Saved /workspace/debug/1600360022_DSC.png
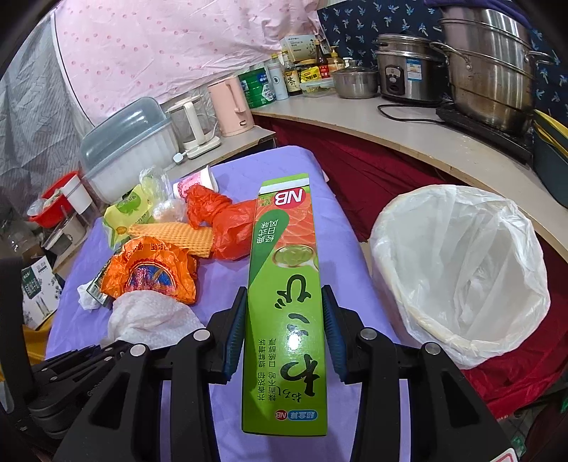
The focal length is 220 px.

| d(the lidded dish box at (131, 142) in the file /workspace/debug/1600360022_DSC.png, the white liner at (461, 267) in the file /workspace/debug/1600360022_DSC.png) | 96.5 cm |
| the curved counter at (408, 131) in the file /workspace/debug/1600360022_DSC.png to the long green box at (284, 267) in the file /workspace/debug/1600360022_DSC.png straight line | 47.3 cm |
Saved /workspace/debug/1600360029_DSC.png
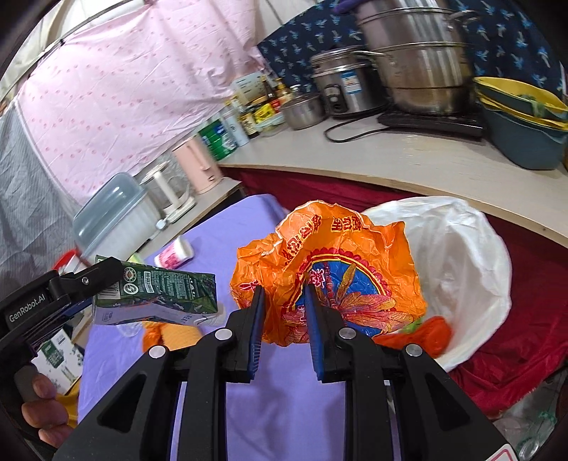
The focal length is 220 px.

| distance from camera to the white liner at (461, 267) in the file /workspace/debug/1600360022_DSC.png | 30.6 cm |
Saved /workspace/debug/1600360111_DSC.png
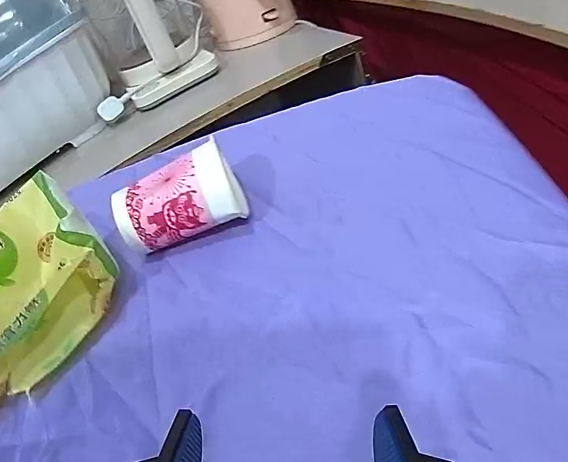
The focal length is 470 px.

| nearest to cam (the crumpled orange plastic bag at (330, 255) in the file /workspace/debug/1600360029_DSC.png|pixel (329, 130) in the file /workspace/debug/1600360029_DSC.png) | the crumpled orange plastic bag at (330, 255) in the file /workspace/debug/1600360029_DSC.png |
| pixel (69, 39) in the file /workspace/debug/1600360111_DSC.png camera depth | 58.4 cm |
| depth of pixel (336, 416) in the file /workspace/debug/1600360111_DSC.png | 20.5 cm |
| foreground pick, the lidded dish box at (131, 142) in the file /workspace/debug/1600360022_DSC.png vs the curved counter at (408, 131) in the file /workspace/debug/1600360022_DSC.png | the curved counter |
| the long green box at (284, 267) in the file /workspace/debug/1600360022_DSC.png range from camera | 11.7 cm |
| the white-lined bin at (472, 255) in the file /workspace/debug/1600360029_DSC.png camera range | 19.8 cm |
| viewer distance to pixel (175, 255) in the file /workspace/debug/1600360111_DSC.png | 33.3 cm |
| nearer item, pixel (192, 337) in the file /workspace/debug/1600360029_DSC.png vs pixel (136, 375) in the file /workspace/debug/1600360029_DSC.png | pixel (136, 375) in the file /workspace/debug/1600360029_DSC.png |
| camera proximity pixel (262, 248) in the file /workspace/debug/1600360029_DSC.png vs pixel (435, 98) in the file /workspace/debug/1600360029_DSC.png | pixel (262, 248) in the file /workspace/debug/1600360029_DSC.png |
